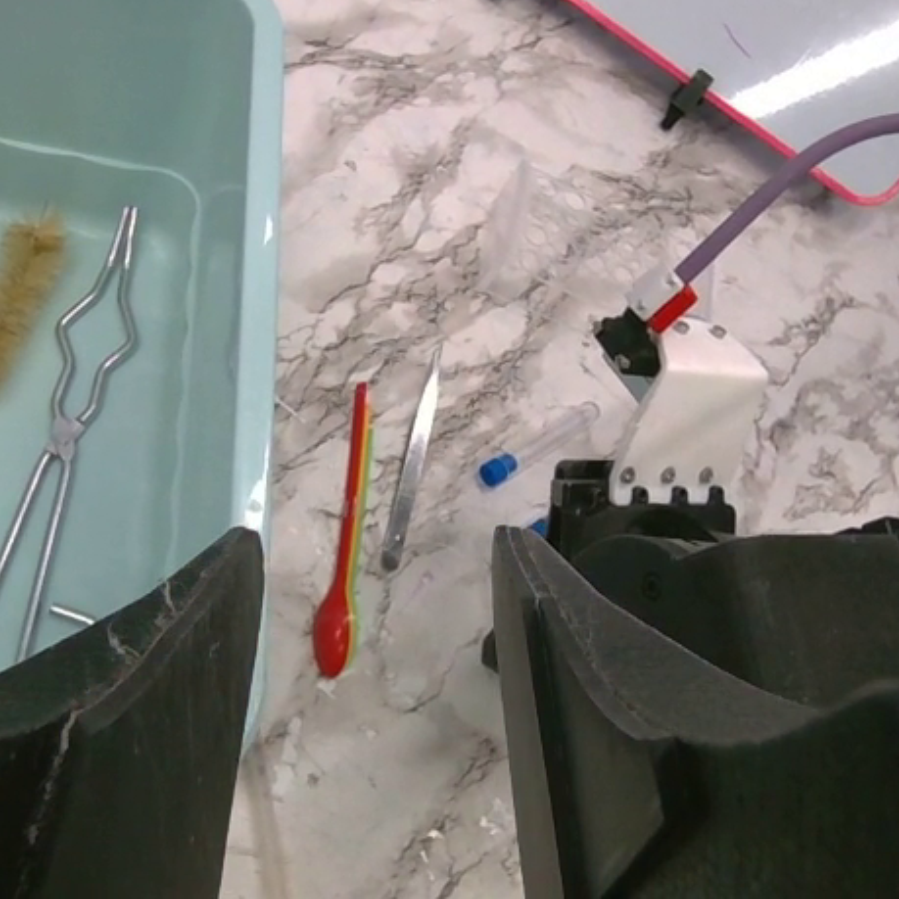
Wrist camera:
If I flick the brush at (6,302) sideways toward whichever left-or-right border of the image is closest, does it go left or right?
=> left
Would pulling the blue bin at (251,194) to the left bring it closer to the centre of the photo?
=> no
